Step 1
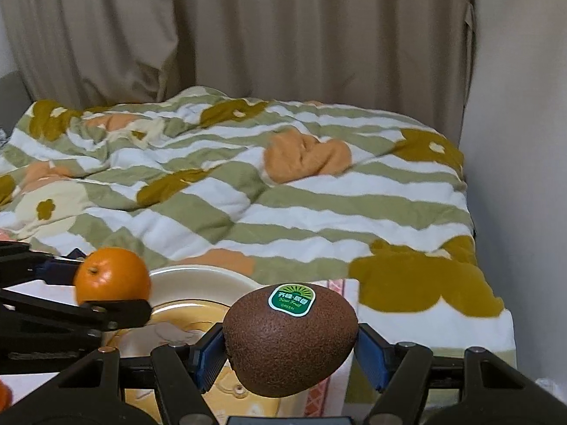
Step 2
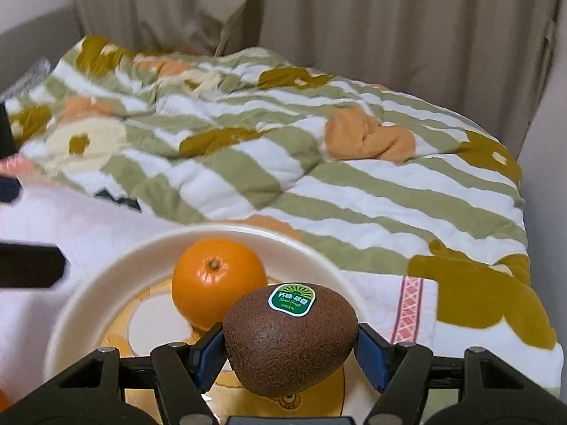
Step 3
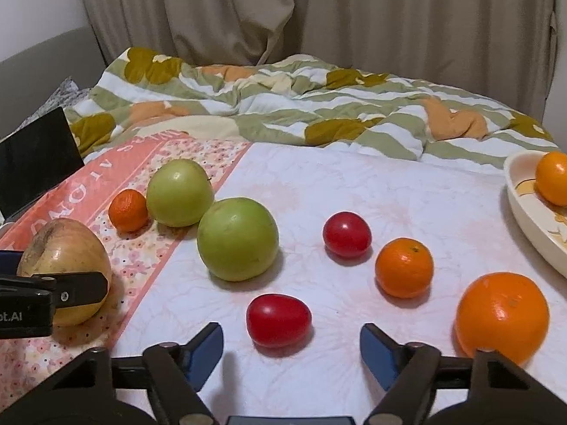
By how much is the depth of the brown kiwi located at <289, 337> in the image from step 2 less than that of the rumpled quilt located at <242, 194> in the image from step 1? 0.572 metres
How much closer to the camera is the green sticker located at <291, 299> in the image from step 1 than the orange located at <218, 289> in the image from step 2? 0.050 metres
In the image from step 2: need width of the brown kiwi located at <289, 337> 0.055 metres
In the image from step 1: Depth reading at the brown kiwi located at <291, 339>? 0.114 metres
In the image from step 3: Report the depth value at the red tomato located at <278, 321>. 0.163 metres
